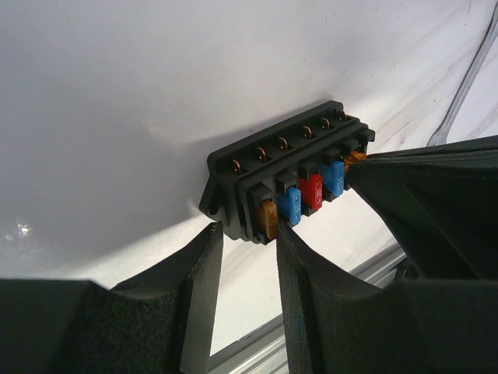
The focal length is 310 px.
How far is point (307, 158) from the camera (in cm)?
15.7
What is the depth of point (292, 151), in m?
0.157
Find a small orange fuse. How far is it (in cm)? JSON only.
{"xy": [267, 218], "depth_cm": 14.2}
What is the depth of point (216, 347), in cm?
21.7
